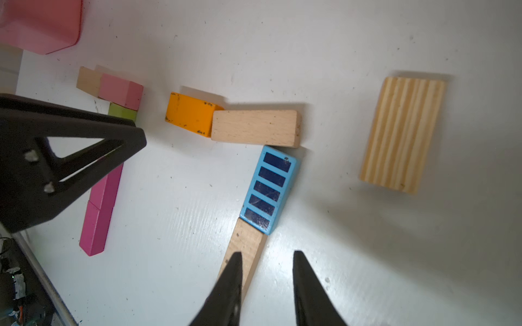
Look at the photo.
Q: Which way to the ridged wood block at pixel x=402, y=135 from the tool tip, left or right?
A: Right
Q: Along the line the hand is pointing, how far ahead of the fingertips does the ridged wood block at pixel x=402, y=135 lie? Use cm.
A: 4.3 cm
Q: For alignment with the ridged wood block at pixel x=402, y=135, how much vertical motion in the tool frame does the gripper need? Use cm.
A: 5.1 cm up
